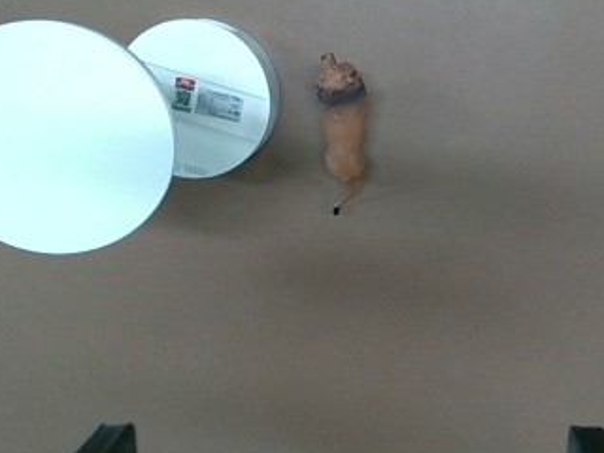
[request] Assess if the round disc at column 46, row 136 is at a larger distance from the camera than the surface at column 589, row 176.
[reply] Nope.
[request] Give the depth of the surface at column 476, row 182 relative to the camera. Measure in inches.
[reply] About 22.1 in.
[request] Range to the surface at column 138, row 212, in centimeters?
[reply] About 38.4 cm.
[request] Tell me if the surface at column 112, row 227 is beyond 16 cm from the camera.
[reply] Yep.
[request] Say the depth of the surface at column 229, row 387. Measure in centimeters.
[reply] About 64.4 cm.
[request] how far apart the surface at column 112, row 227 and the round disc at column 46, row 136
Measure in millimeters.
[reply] About 55 mm.
